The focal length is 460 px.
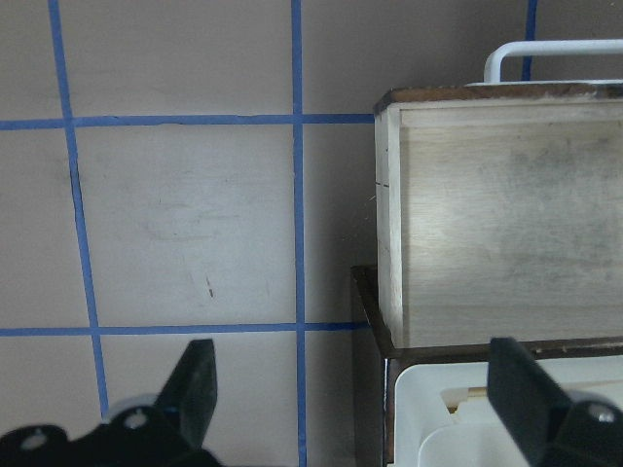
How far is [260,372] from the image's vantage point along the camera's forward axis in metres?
0.529

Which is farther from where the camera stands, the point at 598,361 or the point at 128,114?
the point at 128,114

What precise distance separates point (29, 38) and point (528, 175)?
48.2 centimetres

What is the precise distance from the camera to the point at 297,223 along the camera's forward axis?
1.614ft

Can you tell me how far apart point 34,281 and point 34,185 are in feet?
0.350

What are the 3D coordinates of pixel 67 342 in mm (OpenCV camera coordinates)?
(-285, 126, 514)

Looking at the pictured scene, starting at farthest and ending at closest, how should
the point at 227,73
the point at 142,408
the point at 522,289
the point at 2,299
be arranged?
the point at 2,299, the point at 227,73, the point at 522,289, the point at 142,408

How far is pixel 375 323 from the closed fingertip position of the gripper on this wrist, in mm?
213

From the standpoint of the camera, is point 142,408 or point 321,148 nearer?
point 142,408

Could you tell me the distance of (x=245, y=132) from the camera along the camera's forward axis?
0.470 metres

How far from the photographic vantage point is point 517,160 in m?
0.368

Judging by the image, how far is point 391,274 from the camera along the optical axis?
37.1cm

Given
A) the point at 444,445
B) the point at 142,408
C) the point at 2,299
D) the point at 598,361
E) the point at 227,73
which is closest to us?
the point at 142,408

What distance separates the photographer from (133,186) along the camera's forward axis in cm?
47.9

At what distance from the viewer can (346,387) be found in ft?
1.755

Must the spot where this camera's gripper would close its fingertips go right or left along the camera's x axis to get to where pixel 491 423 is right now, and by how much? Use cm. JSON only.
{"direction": "right", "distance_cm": 8.5}

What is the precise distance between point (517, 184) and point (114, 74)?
1.291ft

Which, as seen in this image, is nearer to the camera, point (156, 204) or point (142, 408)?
point (142, 408)

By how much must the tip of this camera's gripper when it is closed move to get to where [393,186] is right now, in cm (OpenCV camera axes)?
(4.6, -7.4, 19.5)

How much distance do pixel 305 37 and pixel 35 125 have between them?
0.288 m

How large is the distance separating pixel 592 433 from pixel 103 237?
0.492m

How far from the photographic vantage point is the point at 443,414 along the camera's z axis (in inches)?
10.33

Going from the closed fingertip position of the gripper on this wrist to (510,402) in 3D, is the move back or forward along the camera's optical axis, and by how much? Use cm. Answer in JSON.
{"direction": "back", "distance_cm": 3.3}

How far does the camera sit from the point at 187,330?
51.5cm

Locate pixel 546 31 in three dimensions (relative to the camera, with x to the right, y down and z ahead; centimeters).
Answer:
(22.8, -20.2, 45.6)

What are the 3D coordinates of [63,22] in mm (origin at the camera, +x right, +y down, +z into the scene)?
(-249, -204, 442)

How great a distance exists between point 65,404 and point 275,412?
0.806 feet
